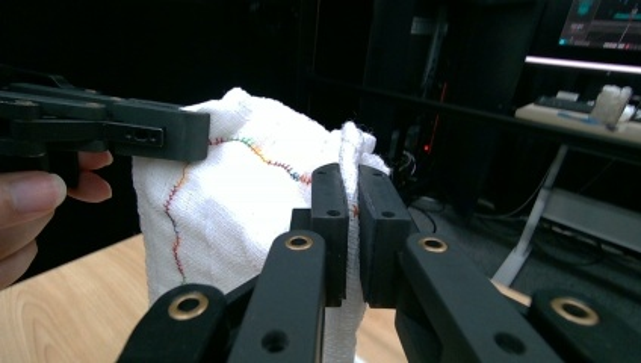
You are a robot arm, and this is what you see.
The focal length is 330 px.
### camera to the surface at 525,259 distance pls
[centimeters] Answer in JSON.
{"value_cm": 153.1}

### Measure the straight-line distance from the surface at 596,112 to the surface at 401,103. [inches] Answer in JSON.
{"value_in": 23.3}

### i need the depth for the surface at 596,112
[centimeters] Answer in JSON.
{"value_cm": 100.6}

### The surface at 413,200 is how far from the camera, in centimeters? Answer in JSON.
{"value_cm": 206.9}

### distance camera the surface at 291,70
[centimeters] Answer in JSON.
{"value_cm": 148.0}

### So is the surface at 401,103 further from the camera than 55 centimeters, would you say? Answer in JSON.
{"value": true}

